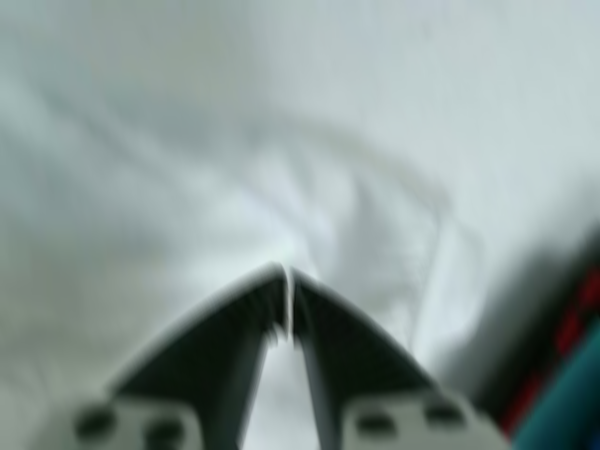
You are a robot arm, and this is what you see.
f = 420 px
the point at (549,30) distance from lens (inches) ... 7.1
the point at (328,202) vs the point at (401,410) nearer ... point at (401,410)
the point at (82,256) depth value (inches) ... 7.4
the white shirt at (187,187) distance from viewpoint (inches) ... 7.2
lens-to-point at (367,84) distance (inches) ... 7.1
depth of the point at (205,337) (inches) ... 4.0
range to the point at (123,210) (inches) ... 7.2
